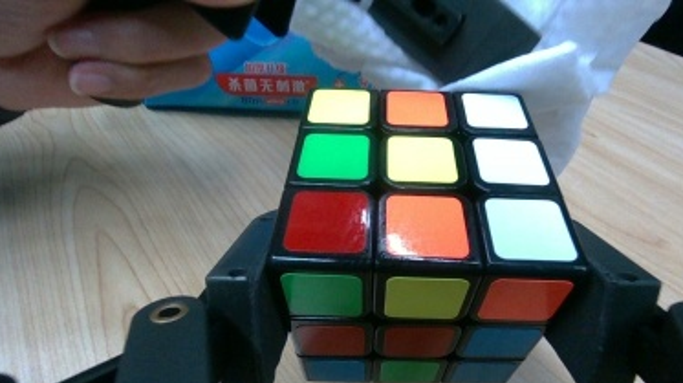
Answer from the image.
<question>How wide does the hand have to open to take the colourful puzzle cube seen at <429, 266>, in m? Return JSON.</question>
<answer>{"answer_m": 0.055}</answer>
